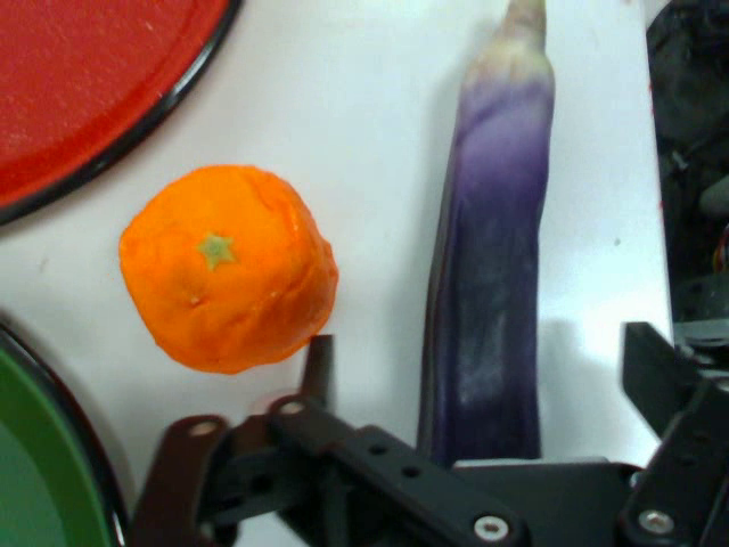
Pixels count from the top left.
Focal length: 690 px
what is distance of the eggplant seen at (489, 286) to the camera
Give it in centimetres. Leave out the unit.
21.4

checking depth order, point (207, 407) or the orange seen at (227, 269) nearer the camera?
orange seen at (227, 269)

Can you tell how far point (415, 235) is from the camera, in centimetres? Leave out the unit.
23.6

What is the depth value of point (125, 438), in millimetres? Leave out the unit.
234

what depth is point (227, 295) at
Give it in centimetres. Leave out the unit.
19.0

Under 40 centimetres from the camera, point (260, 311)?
yes

